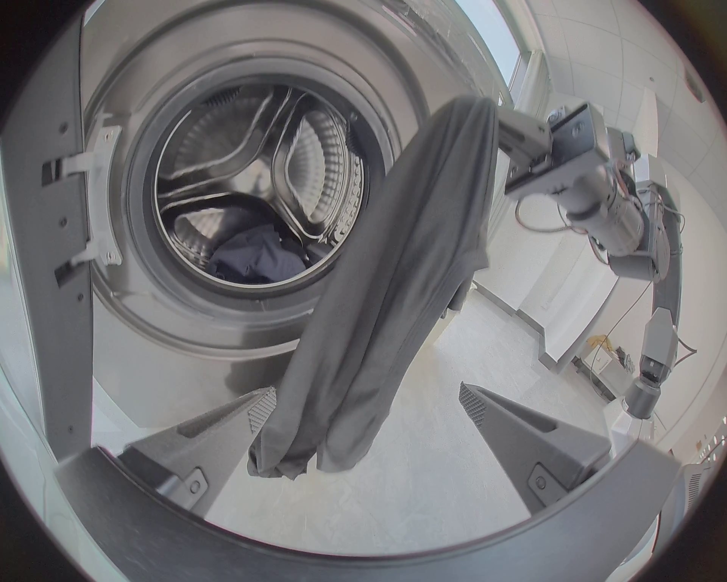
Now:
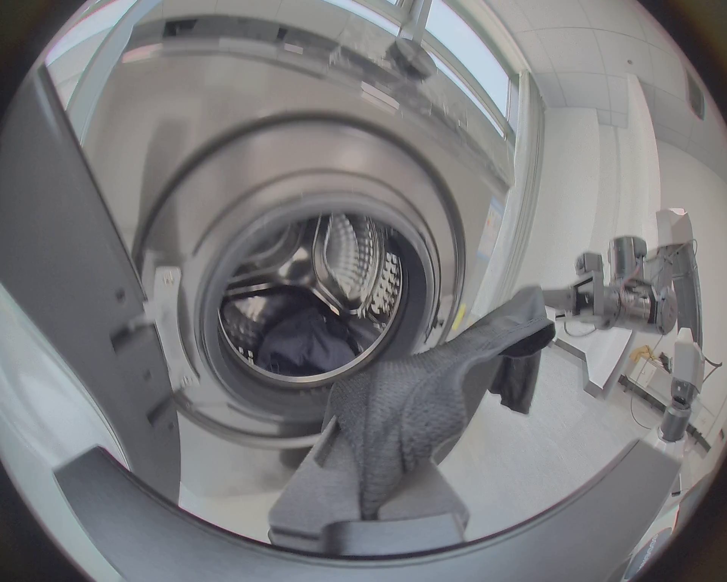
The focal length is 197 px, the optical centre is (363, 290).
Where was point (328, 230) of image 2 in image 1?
[293, 141]
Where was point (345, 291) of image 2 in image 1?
[307, 211]
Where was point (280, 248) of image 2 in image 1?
[239, 154]
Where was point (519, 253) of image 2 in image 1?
[497, 219]
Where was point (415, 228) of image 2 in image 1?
[375, 113]
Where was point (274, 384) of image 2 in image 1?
[211, 286]
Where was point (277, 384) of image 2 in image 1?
[214, 285]
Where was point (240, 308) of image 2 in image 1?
[194, 225]
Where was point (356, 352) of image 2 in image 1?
[307, 266]
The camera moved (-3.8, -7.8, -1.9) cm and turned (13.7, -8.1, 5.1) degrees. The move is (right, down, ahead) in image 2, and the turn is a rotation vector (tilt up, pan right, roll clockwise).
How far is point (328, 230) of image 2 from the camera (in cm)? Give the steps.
In image 1: (293, 141)
Lens distortion: too large to triangulate
Depth by eye: about 47.2 cm
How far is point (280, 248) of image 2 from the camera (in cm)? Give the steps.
In image 1: (239, 154)
Lens distortion: too large to triangulate
Depth by eye: about 42.3 cm
